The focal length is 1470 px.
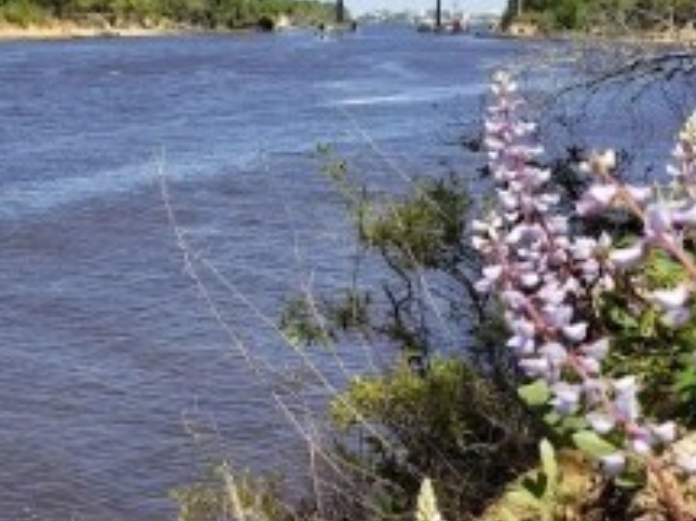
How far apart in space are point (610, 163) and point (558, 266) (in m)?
1.88

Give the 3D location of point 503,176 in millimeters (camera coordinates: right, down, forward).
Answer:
(422, -232, 4107)

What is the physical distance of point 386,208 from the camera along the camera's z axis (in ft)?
27.4

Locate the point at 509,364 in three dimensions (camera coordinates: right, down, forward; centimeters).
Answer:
(77, 50, 724)

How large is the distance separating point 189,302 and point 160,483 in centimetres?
626

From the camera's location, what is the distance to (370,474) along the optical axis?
7017mm

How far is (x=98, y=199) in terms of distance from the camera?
88.5 ft

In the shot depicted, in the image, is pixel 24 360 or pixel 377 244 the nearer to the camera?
pixel 377 244

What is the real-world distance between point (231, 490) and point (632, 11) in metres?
4.11

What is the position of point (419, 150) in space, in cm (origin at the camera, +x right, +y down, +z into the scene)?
(125, -197, 2657)

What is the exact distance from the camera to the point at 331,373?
12.4 m

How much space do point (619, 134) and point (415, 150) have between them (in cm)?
869

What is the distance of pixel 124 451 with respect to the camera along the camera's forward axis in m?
12.6

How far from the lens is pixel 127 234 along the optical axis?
23.1m

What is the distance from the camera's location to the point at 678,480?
11.3 feet

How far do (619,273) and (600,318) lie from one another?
15 cm

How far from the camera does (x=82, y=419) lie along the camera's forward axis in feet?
44.5

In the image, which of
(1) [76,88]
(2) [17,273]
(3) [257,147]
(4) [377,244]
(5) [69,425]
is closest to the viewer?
(4) [377,244]

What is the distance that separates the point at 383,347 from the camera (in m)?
11.8

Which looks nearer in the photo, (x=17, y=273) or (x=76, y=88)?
(x=17, y=273)

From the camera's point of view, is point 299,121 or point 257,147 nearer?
point 257,147

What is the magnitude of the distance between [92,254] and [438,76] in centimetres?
4127

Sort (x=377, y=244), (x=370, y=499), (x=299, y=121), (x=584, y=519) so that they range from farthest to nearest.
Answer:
(x=299, y=121)
(x=377, y=244)
(x=370, y=499)
(x=584, y=519)
